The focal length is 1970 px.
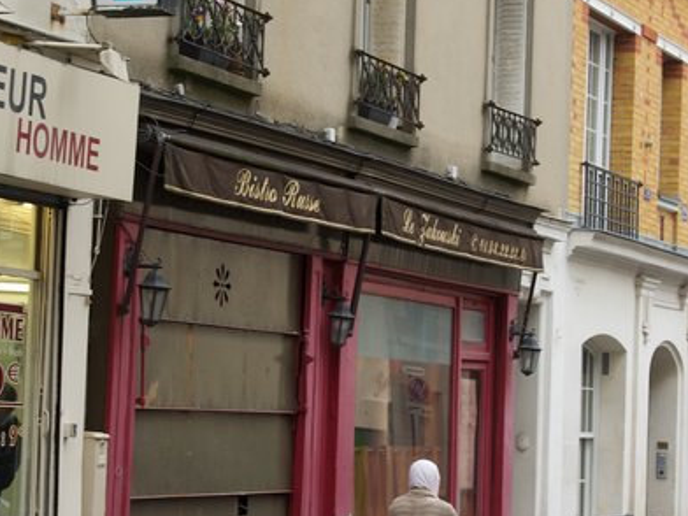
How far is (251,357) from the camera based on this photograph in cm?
1377

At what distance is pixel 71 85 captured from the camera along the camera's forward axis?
1060cm

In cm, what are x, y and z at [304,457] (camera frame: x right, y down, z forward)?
(-29, 145, 1431)

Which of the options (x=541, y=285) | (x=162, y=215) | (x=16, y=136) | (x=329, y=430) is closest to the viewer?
(x=16, y=136)

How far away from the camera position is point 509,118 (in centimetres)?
1782

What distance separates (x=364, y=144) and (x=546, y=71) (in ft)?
13.5

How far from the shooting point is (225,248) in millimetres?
13325

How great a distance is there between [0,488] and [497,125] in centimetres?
780

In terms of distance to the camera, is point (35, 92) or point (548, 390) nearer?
point (35, 92)

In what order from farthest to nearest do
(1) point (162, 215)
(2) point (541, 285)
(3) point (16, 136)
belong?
1. (2) point (541, 285)
2. (1) point (162, 215)
3. (3) point (16, 136)

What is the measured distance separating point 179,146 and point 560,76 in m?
7.73

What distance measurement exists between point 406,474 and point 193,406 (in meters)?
3.93

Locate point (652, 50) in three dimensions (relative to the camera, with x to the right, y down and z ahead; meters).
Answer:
(3.38, -2.28, 21.76)

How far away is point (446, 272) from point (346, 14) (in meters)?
2.93

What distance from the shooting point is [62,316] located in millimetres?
11274

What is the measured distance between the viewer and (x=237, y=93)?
1320cm

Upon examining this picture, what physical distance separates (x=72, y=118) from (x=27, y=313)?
1253mm

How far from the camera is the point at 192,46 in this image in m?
12.6

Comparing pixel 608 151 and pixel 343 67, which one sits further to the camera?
pixel 608 151

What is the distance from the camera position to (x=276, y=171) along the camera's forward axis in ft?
43.2

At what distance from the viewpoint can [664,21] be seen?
22160 mm

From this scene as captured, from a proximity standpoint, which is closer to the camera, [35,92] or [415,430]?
[35,92]

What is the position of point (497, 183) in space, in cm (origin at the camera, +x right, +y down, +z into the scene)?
(138, -67, 1776)
